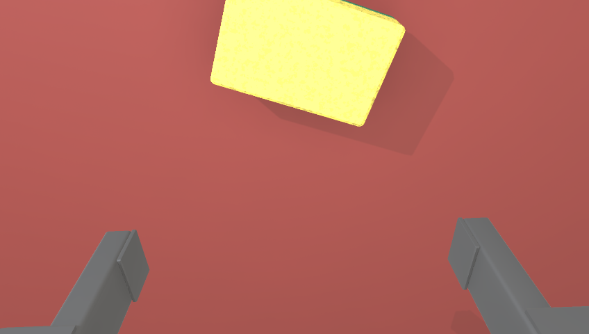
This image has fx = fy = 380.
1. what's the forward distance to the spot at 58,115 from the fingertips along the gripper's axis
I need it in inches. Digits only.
5.0
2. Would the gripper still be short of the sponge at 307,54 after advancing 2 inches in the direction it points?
yep
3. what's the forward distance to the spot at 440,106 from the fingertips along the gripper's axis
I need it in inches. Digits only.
4.7
